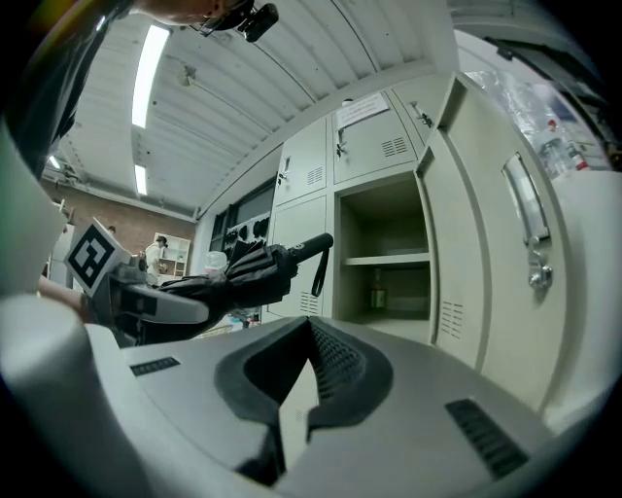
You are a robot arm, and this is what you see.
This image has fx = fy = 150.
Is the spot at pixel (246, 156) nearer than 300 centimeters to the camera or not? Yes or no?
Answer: yes
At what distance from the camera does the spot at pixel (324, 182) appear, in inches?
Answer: Estimated at 19.2 inches.
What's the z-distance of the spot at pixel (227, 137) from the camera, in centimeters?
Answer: It's about 160.7 centimeters away.
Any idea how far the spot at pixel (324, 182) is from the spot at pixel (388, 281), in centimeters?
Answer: 52.3 centimeters
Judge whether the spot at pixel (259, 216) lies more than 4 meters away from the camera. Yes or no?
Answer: no
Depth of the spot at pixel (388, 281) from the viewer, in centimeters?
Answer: 63.5 centimeters or so.
